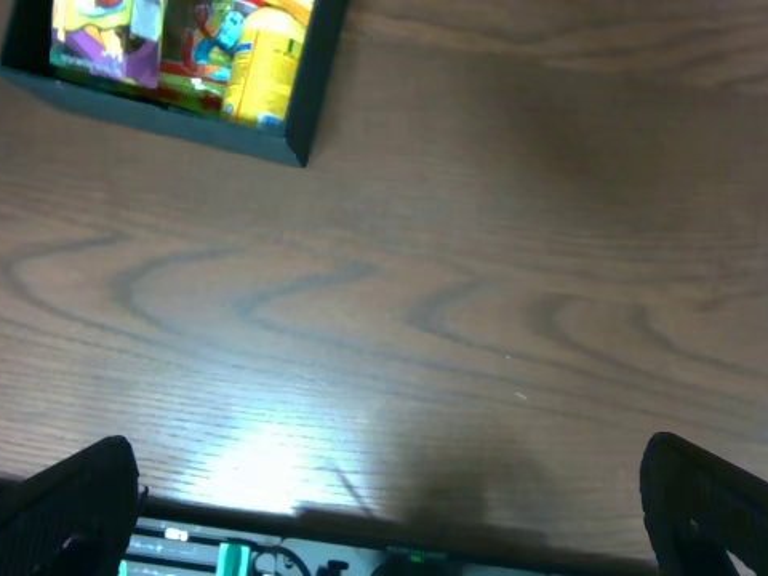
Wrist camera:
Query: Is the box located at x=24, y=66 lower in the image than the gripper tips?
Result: no
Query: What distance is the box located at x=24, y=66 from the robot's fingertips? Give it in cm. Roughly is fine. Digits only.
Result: 42
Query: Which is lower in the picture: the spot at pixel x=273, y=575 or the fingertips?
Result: the spot at pixel x=273, y=575
